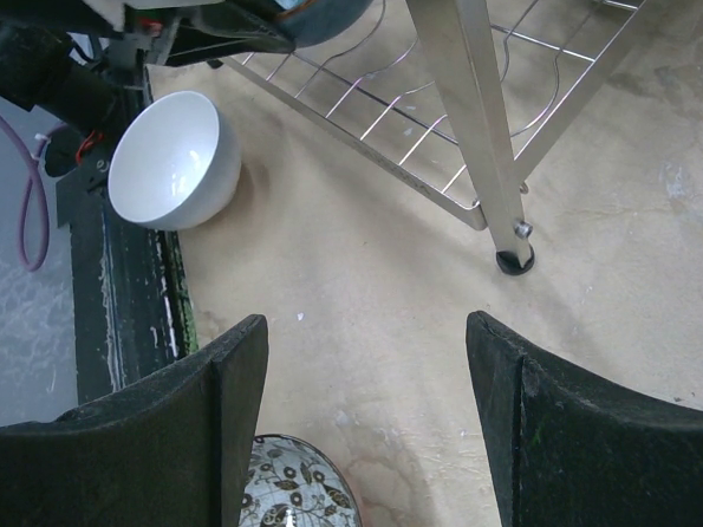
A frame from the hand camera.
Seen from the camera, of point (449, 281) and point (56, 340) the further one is point (56, 340).
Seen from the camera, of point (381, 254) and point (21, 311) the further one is point (21, 311).
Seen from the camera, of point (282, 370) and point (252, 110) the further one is point (252, 110).
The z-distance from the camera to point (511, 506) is 10.2 cm.
